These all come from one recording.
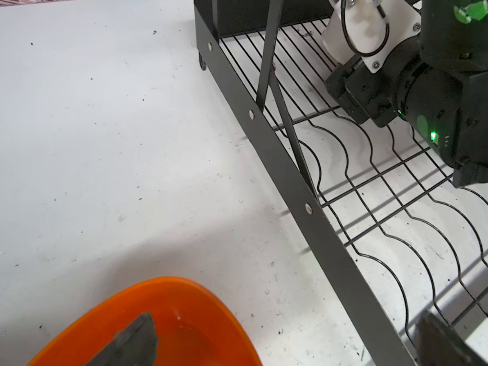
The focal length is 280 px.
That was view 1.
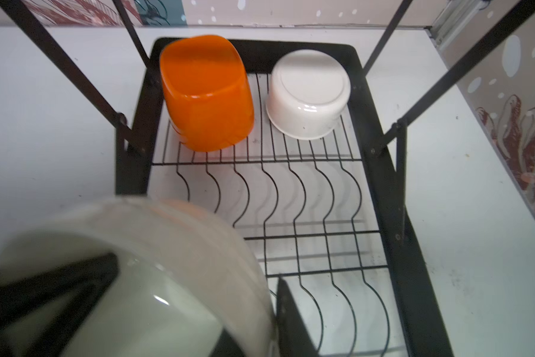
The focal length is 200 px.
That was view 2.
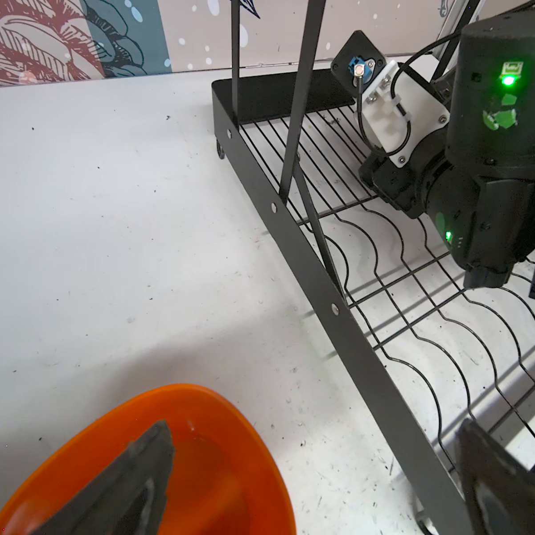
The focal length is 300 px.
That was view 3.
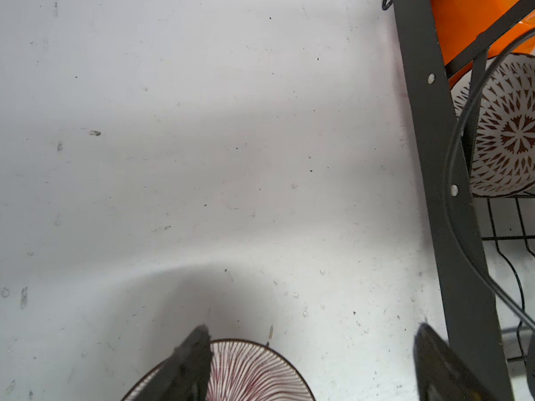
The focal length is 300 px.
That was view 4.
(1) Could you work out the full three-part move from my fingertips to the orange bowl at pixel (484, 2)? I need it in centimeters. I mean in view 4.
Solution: Right 15.1 cm, up 9.2 cm and forward 22.0 cm.
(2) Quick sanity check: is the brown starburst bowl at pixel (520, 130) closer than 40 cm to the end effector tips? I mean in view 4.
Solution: Yep.
